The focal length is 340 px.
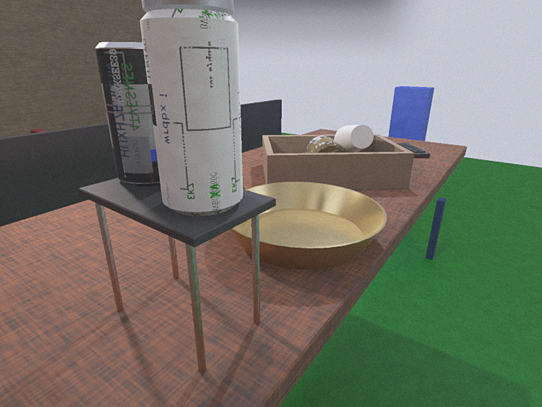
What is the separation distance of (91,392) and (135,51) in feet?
0.898

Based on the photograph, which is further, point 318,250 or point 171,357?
point 318,250

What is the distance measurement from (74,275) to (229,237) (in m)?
0.206

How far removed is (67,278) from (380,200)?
52.7 centimetres

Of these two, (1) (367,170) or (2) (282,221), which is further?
(1) (367,170)

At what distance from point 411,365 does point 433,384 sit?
10.6cm

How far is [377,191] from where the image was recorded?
703 millimetres

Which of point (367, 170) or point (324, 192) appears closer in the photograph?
point (324, 192)

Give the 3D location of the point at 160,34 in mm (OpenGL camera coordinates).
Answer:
(-67, 103, -208)

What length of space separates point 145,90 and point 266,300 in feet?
0.800

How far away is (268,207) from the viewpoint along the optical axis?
11.35 inches

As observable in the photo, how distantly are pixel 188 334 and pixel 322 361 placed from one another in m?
1.279

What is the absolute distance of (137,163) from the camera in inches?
12.08

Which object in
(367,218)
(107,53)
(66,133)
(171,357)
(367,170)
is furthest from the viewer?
(66,133)

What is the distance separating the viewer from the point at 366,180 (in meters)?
0.711

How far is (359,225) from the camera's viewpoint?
1.768ft

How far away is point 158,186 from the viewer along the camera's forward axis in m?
0.321

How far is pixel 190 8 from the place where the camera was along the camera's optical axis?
20.6 centimetres

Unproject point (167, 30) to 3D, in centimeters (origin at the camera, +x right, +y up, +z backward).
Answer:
(-6.2, 10.4, -20.6)

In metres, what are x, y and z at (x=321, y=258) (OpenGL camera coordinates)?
(0.061, -0.066, -0.416)

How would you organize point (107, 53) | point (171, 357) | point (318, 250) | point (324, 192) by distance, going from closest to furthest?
point (107, 53)
point (171, 357)
point (318, 250)
point (324, 192)

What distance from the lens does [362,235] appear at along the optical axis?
51.4 cm

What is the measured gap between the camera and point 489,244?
2.398m
